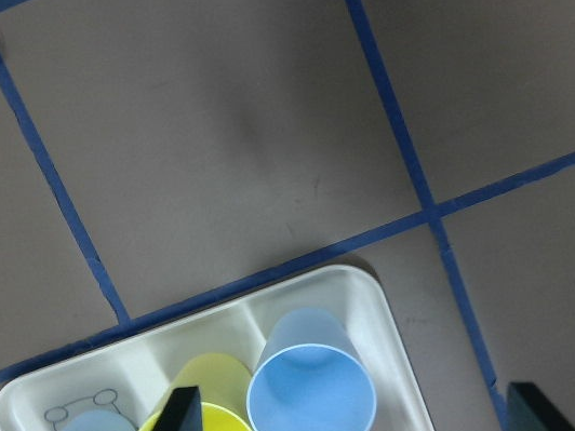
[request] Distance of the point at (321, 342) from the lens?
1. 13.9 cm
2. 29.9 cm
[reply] 2
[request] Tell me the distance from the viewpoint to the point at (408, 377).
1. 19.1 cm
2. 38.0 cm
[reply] 2
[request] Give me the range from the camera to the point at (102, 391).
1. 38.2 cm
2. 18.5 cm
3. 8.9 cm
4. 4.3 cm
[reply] 1
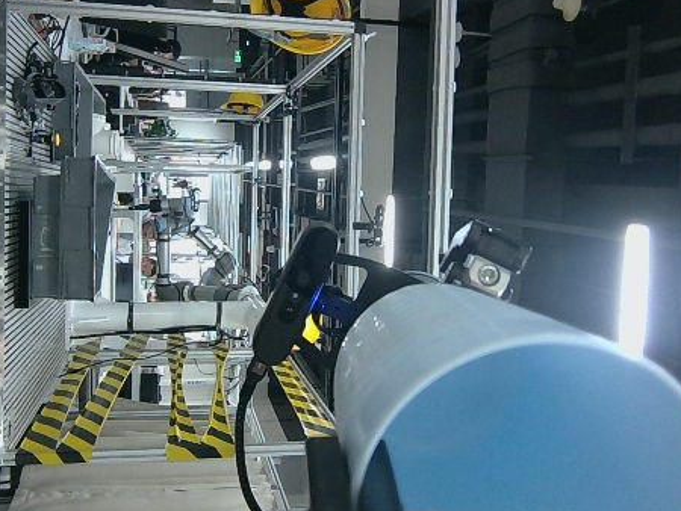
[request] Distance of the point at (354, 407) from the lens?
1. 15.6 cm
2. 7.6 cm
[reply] 1
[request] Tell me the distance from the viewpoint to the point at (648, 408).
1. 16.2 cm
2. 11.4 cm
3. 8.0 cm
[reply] 1
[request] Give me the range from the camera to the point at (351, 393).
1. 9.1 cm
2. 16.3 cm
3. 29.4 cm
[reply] 2
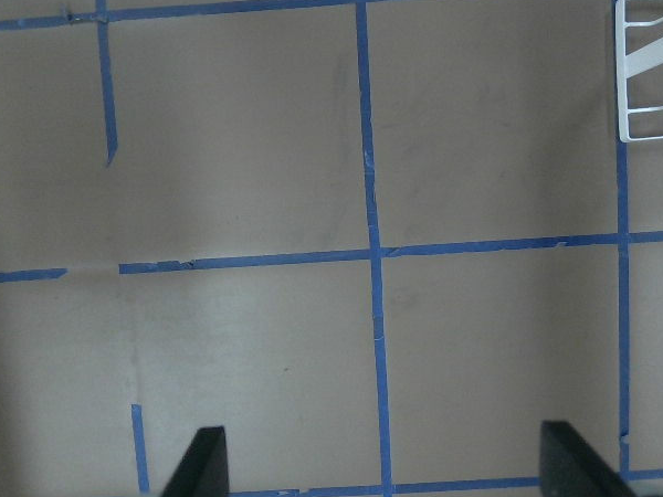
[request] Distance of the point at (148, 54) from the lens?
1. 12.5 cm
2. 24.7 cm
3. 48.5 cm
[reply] 3
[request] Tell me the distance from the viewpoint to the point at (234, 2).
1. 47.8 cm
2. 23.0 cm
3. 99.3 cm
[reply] 1
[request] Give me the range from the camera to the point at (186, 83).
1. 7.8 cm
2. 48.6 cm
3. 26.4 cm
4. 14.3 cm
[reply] 2
